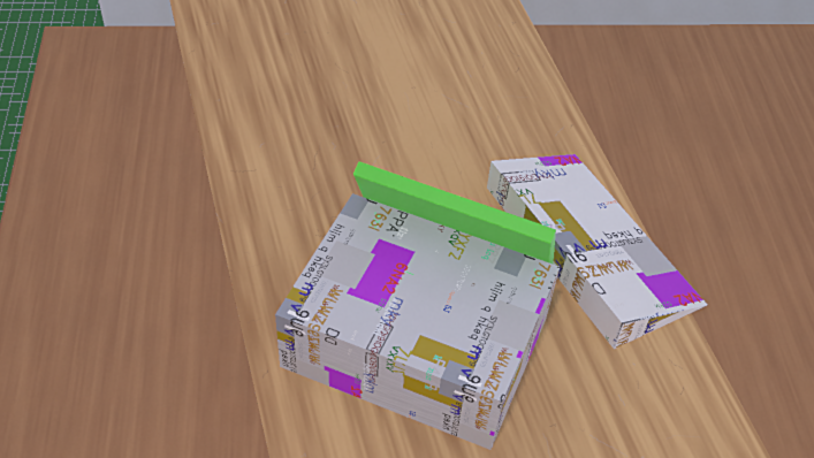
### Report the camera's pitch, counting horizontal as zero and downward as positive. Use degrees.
49

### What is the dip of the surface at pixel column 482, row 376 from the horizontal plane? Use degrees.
0

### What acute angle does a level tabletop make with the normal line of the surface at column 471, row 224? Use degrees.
23

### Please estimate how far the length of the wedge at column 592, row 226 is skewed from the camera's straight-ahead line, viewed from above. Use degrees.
32

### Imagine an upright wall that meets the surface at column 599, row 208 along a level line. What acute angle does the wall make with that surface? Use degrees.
71

